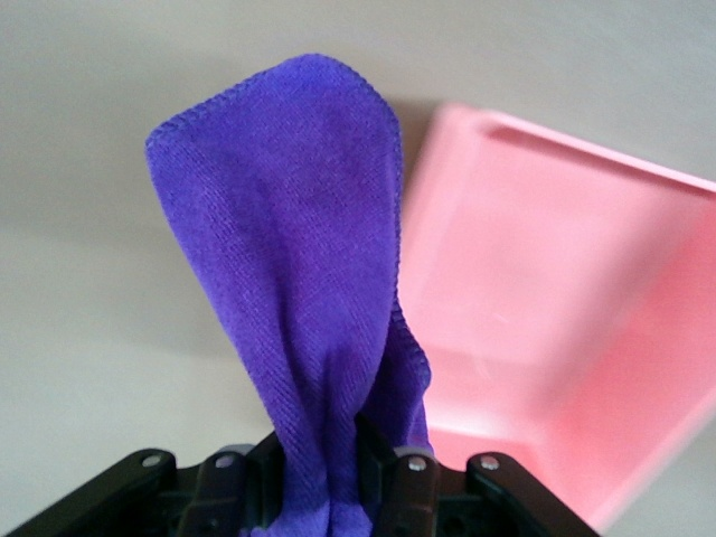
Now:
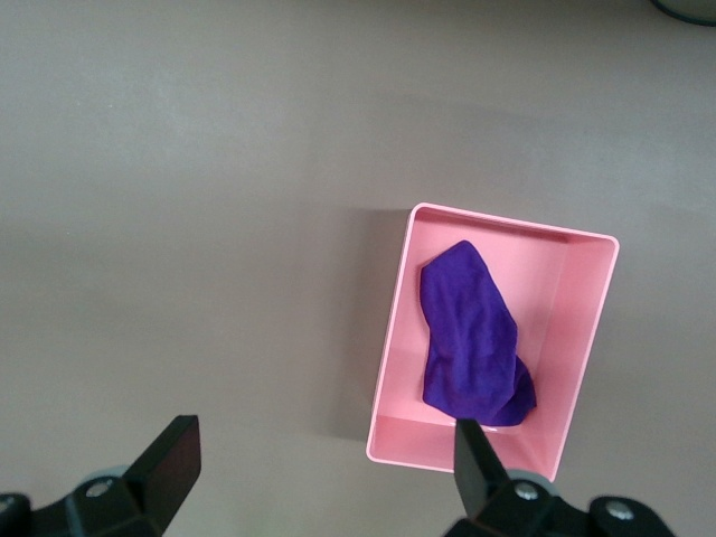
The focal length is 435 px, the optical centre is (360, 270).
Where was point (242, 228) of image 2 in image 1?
[90, 100]
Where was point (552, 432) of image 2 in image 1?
[590, 481]
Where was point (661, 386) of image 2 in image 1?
out of view
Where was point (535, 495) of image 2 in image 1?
on the gripper
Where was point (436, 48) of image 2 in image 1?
out of view
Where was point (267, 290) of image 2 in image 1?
[155, 223]
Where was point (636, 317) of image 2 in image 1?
out of view
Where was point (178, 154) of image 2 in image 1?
out of view
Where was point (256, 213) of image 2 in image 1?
[117, 68]
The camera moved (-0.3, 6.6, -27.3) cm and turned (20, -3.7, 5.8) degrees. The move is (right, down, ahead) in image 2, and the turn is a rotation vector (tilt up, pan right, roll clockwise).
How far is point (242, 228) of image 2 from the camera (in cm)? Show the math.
Same point in image 1: (90, 100)
Lens distortion: small
With the camera's turn undone = (90, 100) rotated by (-20, 3.7, -5.8) degrees = (135, 286)
Disparity in x = 135 − 242 = -107 px
Pixels from centre = 135 − 360 = -225 px
Depth = (focal length × move right − pixels from centre × move ahead) / disparity = (435 × (-0.3) − (-225) × (-27.3)) / (-107) = (-130.5 − 6142.5) / (-107) = -6273 / (-107) = 58.6 cm
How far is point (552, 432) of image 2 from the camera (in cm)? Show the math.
Same point in image 1: (590, 481)
Lens distortion: small
With the camera's turn undone = (590, 481) rotated by (-20, 3.7, -5.8) degrees = (738, 697)
Disparity in y = 697 − 432 = 265 px
Pixels from centre = 697 − 270 = 427 px
Depth = (focal length × move down − pixels from centre × move ahead) / disparity = (435 × 6.6 − 427 × (-27.3)) / 265 = (2871 − (-11657.1)) / 265 = 14528.1 / 265 = 54.8 cm
